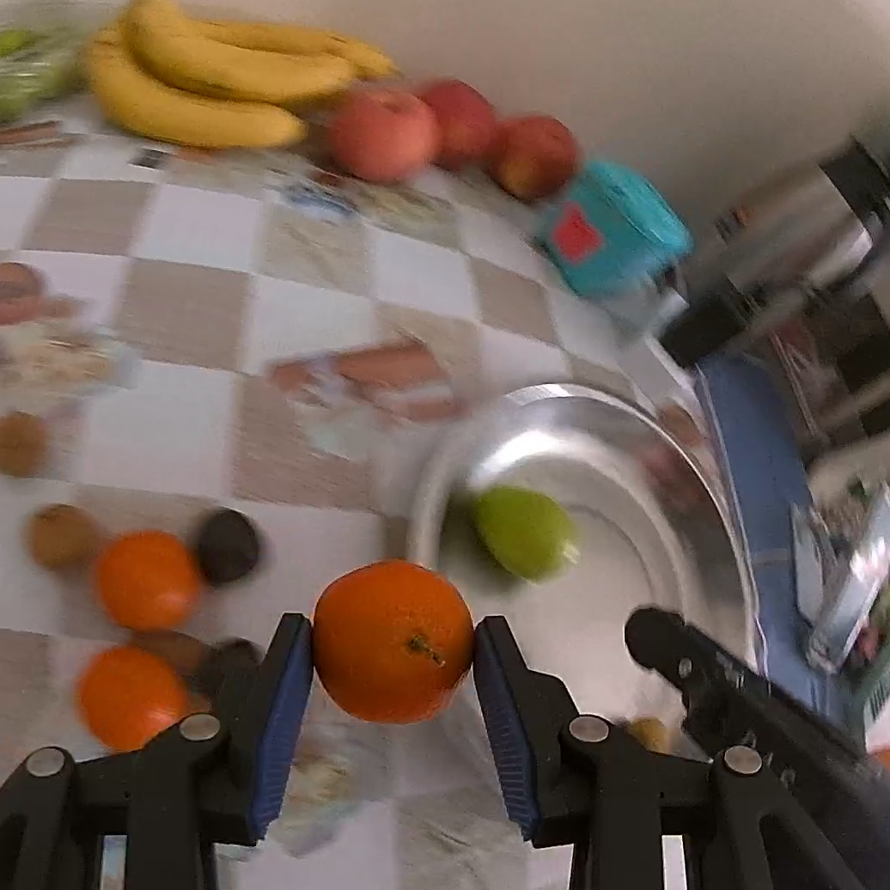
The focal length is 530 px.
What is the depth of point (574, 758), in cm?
7.0
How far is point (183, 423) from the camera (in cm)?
21.4
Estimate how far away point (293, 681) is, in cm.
9.5
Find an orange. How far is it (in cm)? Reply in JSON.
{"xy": [389, 626], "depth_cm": 10.8}
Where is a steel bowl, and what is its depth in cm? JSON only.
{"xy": [657, 541], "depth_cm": 29.6}
